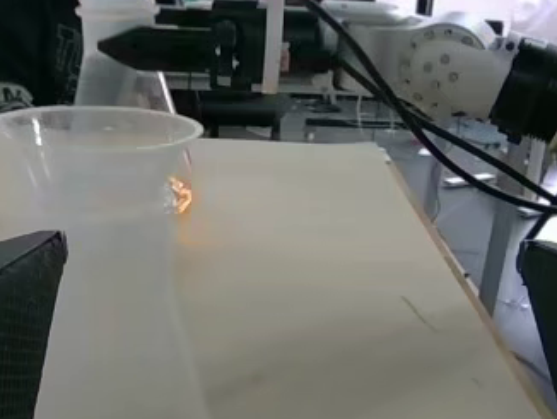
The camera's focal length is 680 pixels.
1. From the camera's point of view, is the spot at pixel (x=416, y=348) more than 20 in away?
no
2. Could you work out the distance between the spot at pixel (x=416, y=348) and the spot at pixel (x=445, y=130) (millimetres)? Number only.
141
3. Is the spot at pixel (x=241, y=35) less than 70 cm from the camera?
yes
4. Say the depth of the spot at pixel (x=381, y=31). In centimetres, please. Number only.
40.8
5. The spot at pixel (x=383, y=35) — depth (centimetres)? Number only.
40.7
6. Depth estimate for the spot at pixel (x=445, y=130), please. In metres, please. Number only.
0.422
